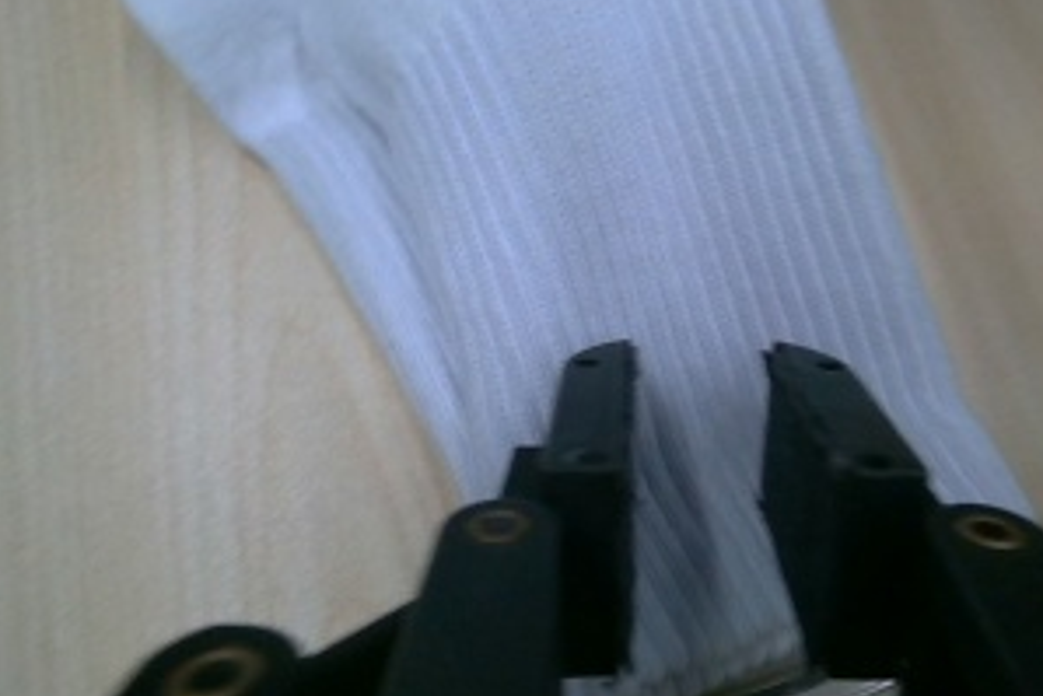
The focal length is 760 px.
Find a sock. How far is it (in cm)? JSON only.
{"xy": [540, 110], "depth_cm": 10.9}
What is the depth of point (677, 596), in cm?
9.4
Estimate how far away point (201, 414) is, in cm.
11.7
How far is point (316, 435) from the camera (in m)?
0.117
